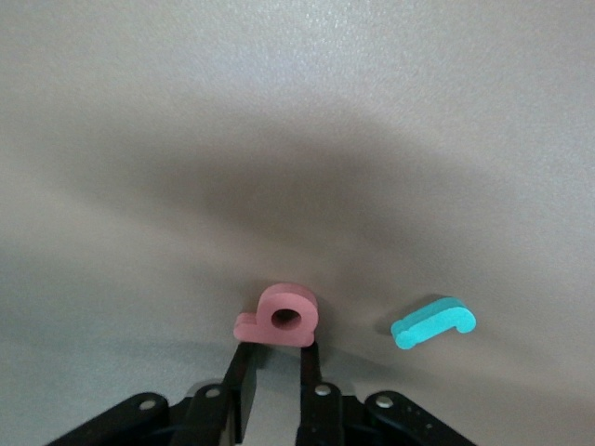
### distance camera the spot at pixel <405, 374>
16.1 centimeters

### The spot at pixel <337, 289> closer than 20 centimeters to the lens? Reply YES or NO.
YES

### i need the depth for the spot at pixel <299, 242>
13.7 centimeters

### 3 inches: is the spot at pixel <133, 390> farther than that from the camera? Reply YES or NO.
YES

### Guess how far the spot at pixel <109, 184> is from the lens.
12.8 centimeters

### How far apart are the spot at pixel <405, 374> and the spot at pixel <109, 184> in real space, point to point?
14.6 centimeters

